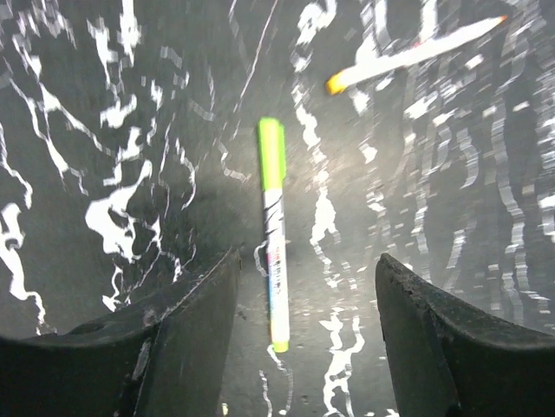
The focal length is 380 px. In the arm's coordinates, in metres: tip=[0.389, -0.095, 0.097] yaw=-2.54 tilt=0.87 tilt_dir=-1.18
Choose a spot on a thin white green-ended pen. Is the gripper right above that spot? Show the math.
Thin white green-ended pen: pixel (270, 126)
Where the gripper would land: (276, 238)
Offset right in the picture ≈ -0.004 m
Offset up in the picture ≈ 0.067 m
Picture right, in the arm's axes = (cos(yaw), sin(yaw)) = (cos(-2.54), sin(-2.54)) = (-0.824, -0.566)
Picture up, in the arm's axes = (-sin(yaw), cos(yaw)) = (0.566, -0.824)
Move = offset right × picture right + offset up × picture up = -0.004 × (-0.824, -0.566) + 0.067 × (0.566, -0.824) = (0.041, -0.053) m
New position = tip + move = (0.389, -0.095) + (0.041, -0.053) = (0.430, -0.148) m
Length of the move = √(0.041² + (-0.053)²) = 0.067 m
Lined up (within 0.02 m)? 0.067 ≥ 0.02, so no
